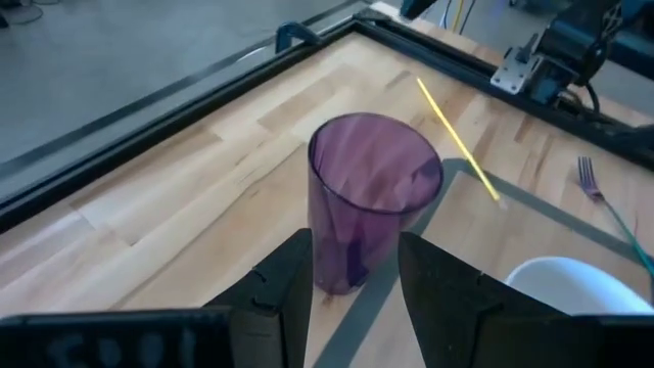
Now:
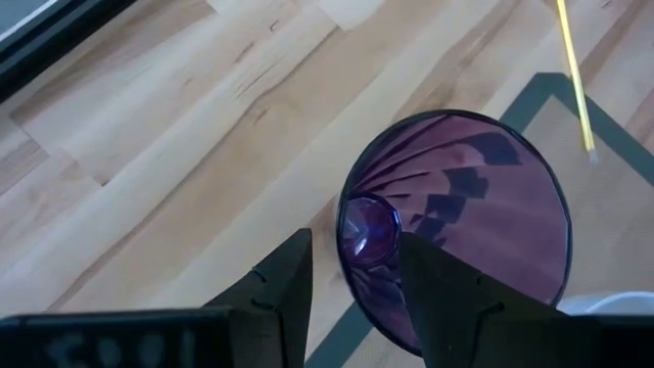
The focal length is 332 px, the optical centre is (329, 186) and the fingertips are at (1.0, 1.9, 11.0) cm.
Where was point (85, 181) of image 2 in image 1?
[117, 244]
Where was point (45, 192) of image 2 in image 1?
[84, 253]
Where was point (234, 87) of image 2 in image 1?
[234, 179]
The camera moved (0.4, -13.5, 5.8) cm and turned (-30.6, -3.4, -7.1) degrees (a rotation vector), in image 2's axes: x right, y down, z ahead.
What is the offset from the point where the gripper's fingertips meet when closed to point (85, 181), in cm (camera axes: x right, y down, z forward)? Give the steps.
In image 1: (117, 244)
Lens distortion: small
With the camera's turn undone = (117, 244) rotated by (30.6, 3.4, 7.1) degrees = (135, 35)
Shift in y = 35 − 181 = -146 px
Pixels from centre = 35 − 186 = -151 px
Depth = (focal length × move down − pixels from centre × move ahead) ÷ shift = (332 × (-13.5) − (-151) × 5.8) ÷ (-146) = (-4482 − (-875.8)) ÷ (-146) = -3606.2 ÷ (-146) = 24.7 cm
Right of the camera ≈ -18.4 cm
Down from the camera ≈ -0.4 cm
Offset = (right, down, depth) − fingertips = (-18.4, -0.4, 24.7) − (1.0, 1.9, 11.0) = (-19.4, -2.3, 13.7) cm
Would the fingertips close on that exact spot? no
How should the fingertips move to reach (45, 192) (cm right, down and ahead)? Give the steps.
In image 1: (84, 253)
Lens distortion: small
With the camera's turn undone = (84, 253) rotated by (30.6, 3.4, 7.1) degrees = (104, 40)
Shift in y = 40 − 192 = -152 px
Pixels from centre = 40 − 186 = -146 px
Depth = (focal length × move down − pixels from centre × move ahead) ÷ shift = (332 × (-13.5) − (-146) × 5.8) ÷ (-152) = (-4482 − (-846.8)) ÷ (-152) = -3635.2 ÷ (-152) = 23.9 cm
Right of the camera ≈ -20.8 cm
Down from the camera ≈ 0.4 cm
Offset = (right, down, depth) − fingertips = (-20.8, 0.4, 23.9) − (1.0, 1.9, 11.0) = (-21.8, -1.5, 12.9) cm
Would the fingertips close on that exact spot? no
